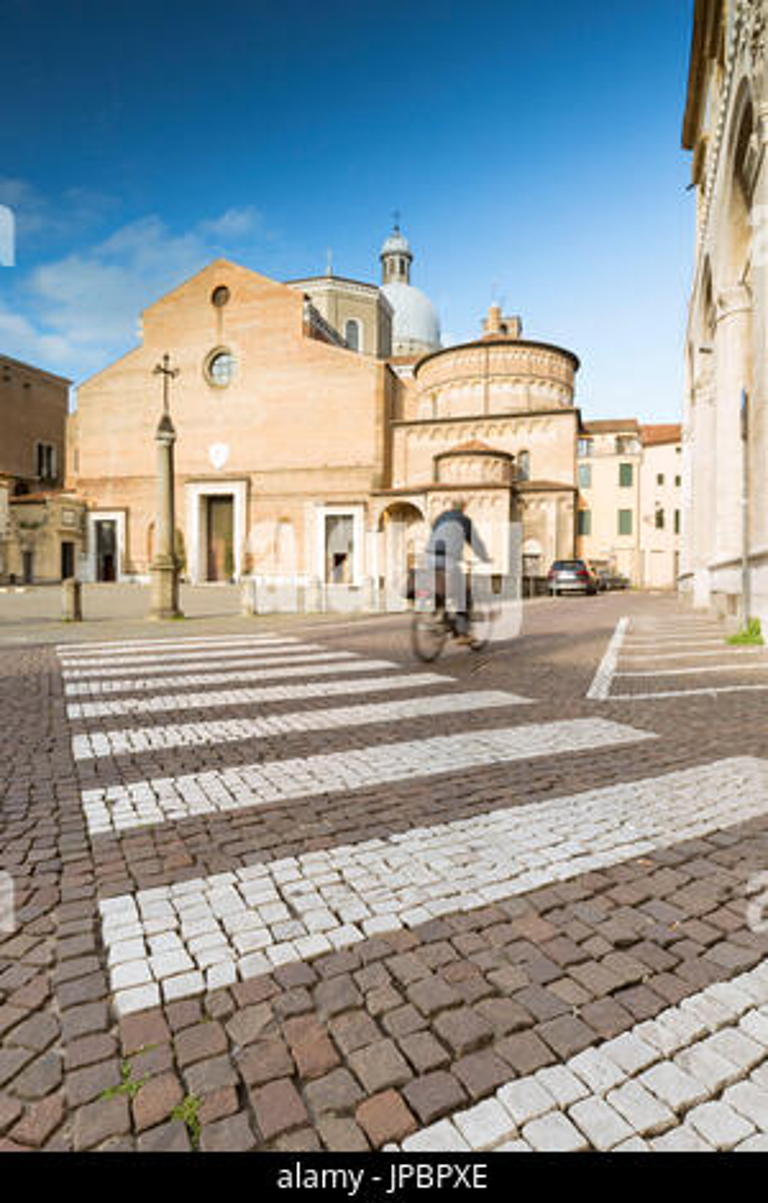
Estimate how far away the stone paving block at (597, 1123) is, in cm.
131.4
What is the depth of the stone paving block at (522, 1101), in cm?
138.1
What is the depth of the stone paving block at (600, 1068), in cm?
146.8
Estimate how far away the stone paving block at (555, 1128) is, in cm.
128.1
